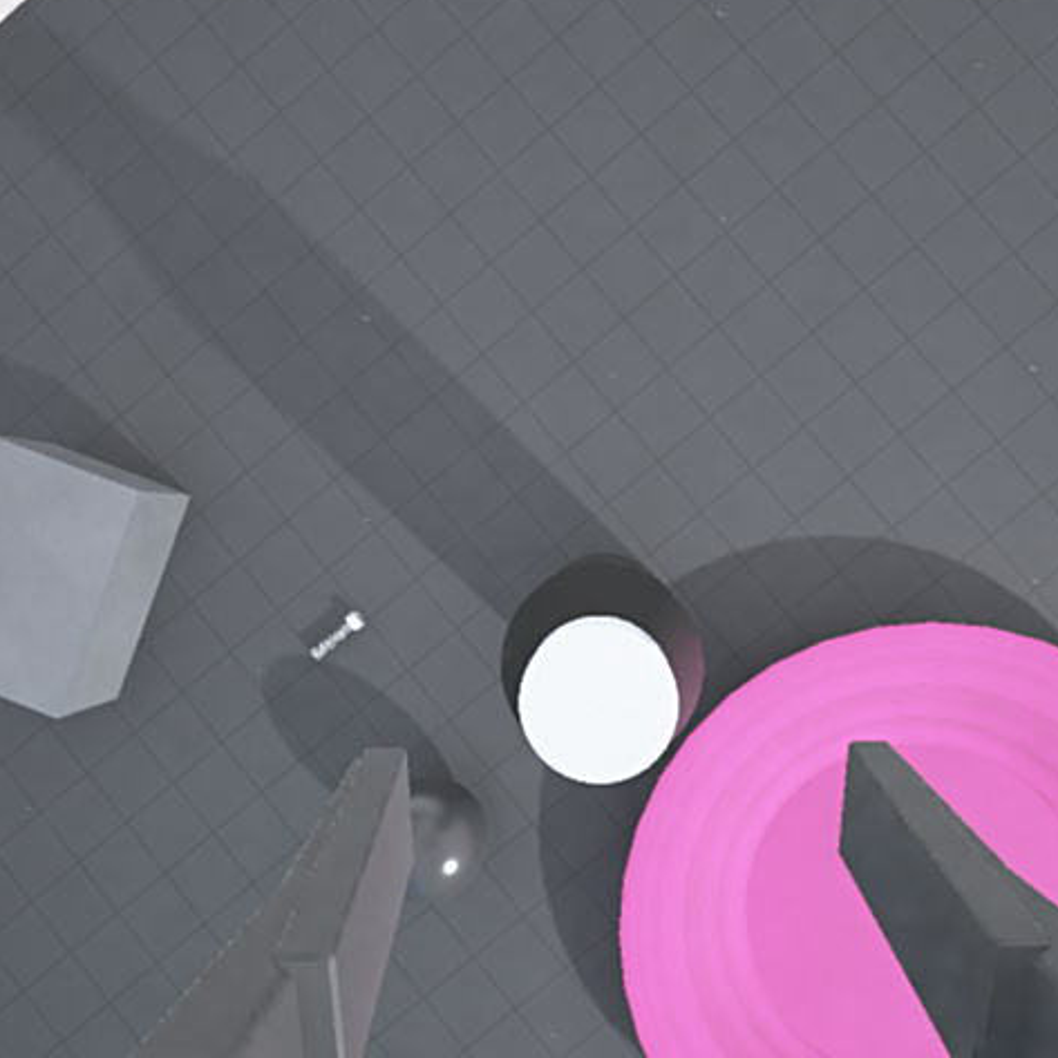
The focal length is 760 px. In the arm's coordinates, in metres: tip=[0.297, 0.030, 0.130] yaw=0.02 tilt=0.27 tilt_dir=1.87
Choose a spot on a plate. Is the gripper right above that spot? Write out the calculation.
Plate: pixel (1009, 757)
Spot straight below the gripper: (623, 731)
Error right in the picture ≈ 0.133 m
Error up in the picture ≈ -0.041 m
Picture right, in the arm's axes = (cos(yaw), sin(yaw)) = (cos(0.02), sin(0.02)) = (1.000, 0.020)
Picture up, in the arm's axes = (-sin(yaw), cos(yaw)) = (-0.020, 1.000)
Move = error right · picture right + error up · picture up = 0.133 · (1.000, 0.020) + (-0.041) · (-0.020, 1.000) = (0.134, -0.038) m
Target = tip + move = (0.297, 0.030) + (0.134, -0.038) = (0.431, -0.008) m
Length of the move = √(0.134² + (-0.038)²) = 0.139 m
Lined up (within 0.02 m)? 0.139 ≥ 0.02, so no
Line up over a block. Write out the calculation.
Block: pixel (48, 575)
Spot straight below the gripper: (623, 731)
Error right in the picture ≈ -0.191 m
Error up in the picture ≈ 0.026 m
Picture right, in the arm's axes = (cos(yaw), sin(yaw)) = (cos(0.02), sin(0.02)) = (1.000, 0.020)
Picture up, in the arm's axes = (-sin(yaw), cos(yaw)) = (-0.020, 1.000)
Move = error right · picture right + error up · picture up = -0.191 · (1.000, 0.020) + 0.026 · (-0.020, 1.000) = (-0.192, 0.022) m
Target = tip + move = (0.297, 0.030) + (-0.192, 0.022) = (0.105, 0.052) m
Length of the move = √((-0.192)² + 0.022²) = 0.193 m
Lined up before moving (within 0.02 m)? 0.193 ≥ 0.02, so no
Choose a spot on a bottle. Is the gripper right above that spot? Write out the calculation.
Bottle: pixel (602, 667)
Spot straight below the gripper: (623, 731)
Error right in the picture ≈ -0.004 m
Error up in the picture ≈ 0.012 m
Picture right, in the arm's axes = (cos(yaw), sin(yaw)) = (cos(0.02), sin(0.02)) = (1.000, 0.020)
Picture up, in the arm's axes = (-sin(yaw), cos(yaw)) = (-0.020, 1.000)
Move = error right · picture right + error up · picture up = -0.004 · (1.000, 0.020) + 0.012 · (-0.020, 1.000) = (-0.004, 0.012) m
Target = tip + move = (0.297, 0.030) + (-0.004, 0.012) = (0.293, 0.042) m
Length of the move = √((-0.004)² + 0.012²) = 0.013 m
Lined up (within 0.02 m)? 0.013 < 0.02, so yes
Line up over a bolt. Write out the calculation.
Bolt: pixel (338, 634)
Spot straight below the gripper: (623, 731)
Error right in the picture ≈ -0.101 m
Error up in the picture ≈ 0.002 m
Picture right, in the arm's axes = (cos(yaw), sin(yaw)) = (cos(0.02), sin(0.02)) = (1.000, 0.020)
Picture up, in the arm's axes = (-sin(yaw), cos(yaw)) = (-0.020, 1.000)
Move = error right · picture right + error up · picture up = -0.101 · (1.000, 0.020) + 0.002 · (-0.020, 1.000) = (-0.101, 0.000) m
Target = tip + move = (0.297, 0.030) + (-0.101, 0.000) = (0.196, 0.030) m
Length of the move = √((-0.101)² + 0.000²) = 0.101 m
Lined up before moving (within 0.02 m)? 0.101 ≥ 0.02, so no
